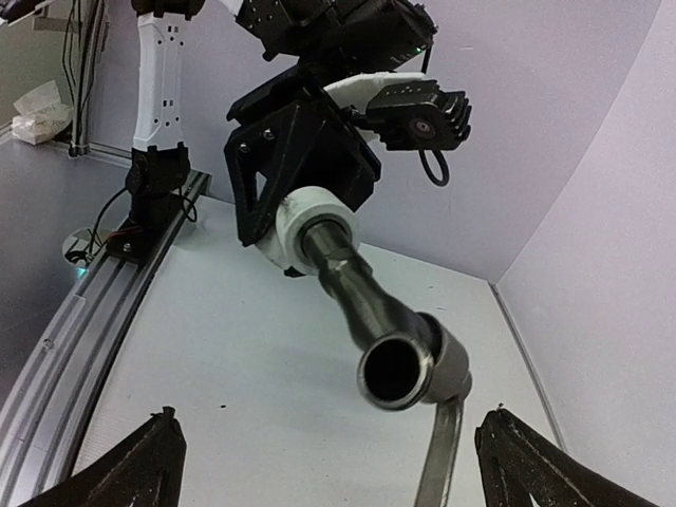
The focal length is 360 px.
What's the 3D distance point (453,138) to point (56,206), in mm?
641 millimeters
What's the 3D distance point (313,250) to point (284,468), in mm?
314 millimeters
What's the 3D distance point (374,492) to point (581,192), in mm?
728 millimeters
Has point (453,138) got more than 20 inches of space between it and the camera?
nope
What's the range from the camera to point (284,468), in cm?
35.4 centimeters
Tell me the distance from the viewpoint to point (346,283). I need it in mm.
129 millimeters
